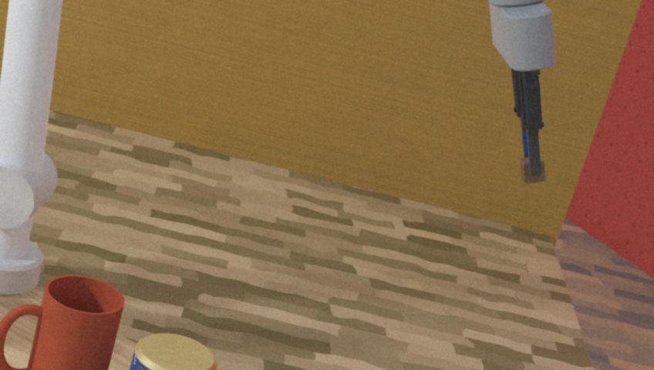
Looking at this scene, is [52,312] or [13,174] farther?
[13,174]

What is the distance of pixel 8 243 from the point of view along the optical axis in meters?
1.593

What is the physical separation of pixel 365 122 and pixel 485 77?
17.3cm

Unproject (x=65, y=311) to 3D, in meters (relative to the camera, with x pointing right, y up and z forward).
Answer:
(-0.231, -0.111, 1.373)

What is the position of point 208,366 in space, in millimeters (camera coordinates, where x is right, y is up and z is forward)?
(-103, -158, 1351)

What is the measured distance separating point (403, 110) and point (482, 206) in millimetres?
179

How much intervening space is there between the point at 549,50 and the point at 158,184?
0.719 meters

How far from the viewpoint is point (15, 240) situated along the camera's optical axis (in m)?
1.594

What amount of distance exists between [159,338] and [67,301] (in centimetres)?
11.8

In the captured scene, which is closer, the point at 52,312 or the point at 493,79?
the point at 52,312

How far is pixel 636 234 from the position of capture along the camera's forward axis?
4284mm

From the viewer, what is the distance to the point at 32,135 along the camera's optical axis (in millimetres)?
1553

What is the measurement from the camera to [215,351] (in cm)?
161.3

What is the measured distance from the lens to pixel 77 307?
144.7 cm

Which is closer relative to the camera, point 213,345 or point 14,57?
point 14,57

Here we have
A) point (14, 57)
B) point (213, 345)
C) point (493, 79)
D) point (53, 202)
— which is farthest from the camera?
point (493, 79)

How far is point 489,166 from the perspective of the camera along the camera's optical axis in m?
2.138

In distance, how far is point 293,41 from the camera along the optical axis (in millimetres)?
2073

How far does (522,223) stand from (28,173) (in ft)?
2.744

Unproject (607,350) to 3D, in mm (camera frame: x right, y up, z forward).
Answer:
(672, -397, 3729)

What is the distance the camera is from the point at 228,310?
1705 mm

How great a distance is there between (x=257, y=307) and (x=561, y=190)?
1.957ft

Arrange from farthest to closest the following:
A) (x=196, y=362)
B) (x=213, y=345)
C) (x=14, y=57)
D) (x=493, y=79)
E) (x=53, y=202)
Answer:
1. (x=493, y=79)
2. (x=53, y=202)
3. (x=213, y=345)
4. (x=14, y=57)
5. (x=196, y=362)
